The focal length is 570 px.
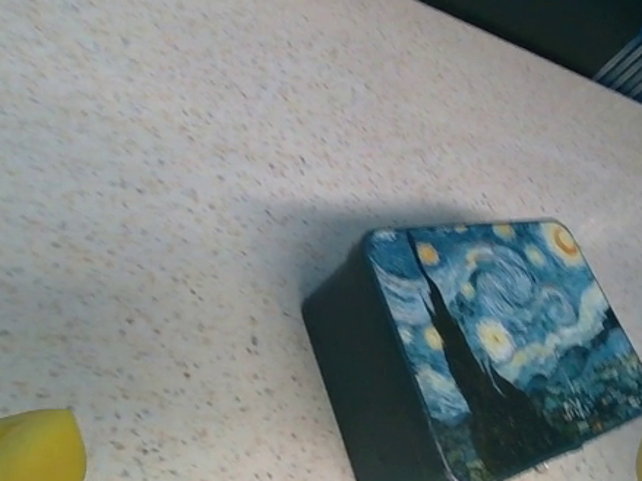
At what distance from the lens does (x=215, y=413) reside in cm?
28.0

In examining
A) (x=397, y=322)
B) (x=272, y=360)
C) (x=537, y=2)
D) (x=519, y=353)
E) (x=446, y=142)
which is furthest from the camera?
(x=537, y=2)

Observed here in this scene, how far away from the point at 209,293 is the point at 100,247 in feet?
0.198

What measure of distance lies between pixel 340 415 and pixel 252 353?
0.188ft

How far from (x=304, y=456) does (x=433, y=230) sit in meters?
0.135

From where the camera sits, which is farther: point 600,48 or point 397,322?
point 600,48

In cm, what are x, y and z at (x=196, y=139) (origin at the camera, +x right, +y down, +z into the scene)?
(-7.8, -6.4, 36.3)

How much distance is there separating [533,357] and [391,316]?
3.45 inches

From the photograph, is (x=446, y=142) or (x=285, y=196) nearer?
(x=285, y=196)

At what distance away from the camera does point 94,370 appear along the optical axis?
265 mm

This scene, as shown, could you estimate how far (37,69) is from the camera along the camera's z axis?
33.5 cm

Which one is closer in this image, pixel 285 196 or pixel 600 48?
pixel 285 196

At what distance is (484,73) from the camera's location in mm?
590

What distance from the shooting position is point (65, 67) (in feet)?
1.131

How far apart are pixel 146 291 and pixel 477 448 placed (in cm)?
17.7

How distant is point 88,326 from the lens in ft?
0.899

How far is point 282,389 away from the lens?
0.991ft

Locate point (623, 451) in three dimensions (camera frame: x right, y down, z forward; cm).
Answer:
(21.7, 15.1, 39.5)

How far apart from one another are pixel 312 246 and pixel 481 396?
0.478ft

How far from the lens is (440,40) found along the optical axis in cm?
58.3

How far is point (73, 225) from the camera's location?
29.7 centimetres

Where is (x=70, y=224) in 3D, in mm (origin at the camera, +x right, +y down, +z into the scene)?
(-127, -8, 296)

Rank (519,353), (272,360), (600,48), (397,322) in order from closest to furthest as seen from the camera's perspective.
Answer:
(397,322) < (519,353) < (272,360) < (600,48)
